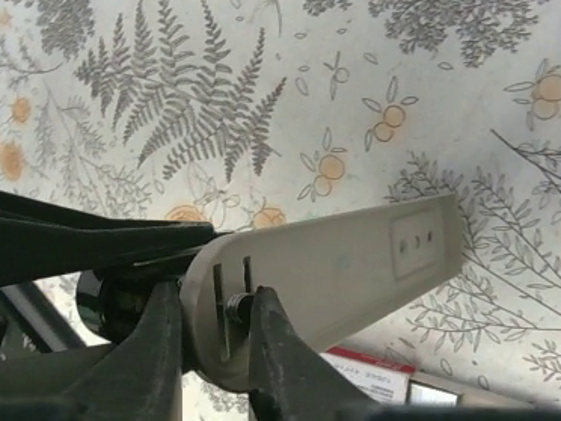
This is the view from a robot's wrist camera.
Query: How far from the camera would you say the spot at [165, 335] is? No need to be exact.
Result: 10 cm
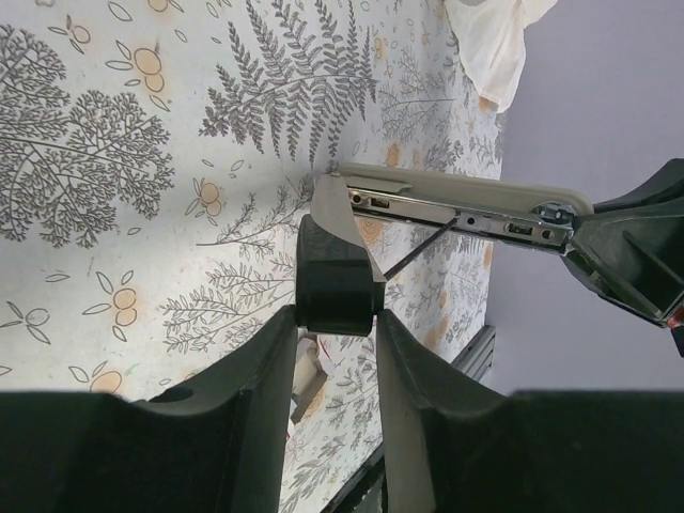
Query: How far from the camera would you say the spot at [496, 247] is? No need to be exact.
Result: 72 cm
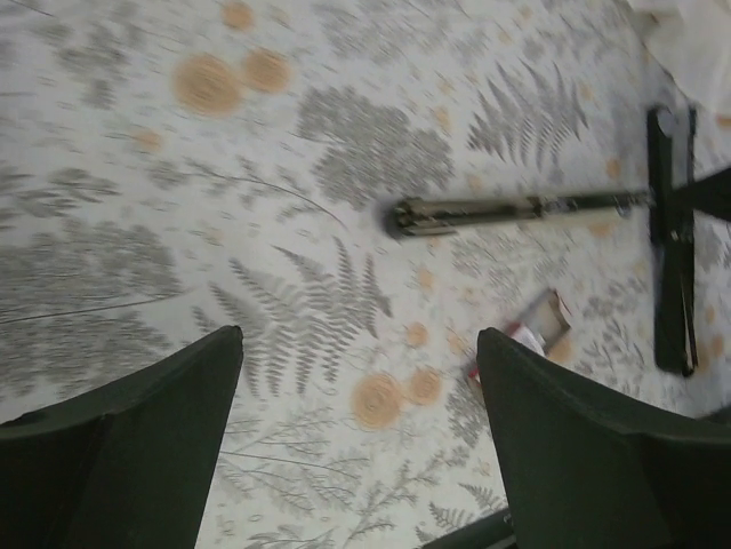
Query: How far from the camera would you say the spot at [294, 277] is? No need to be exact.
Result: 30 cm
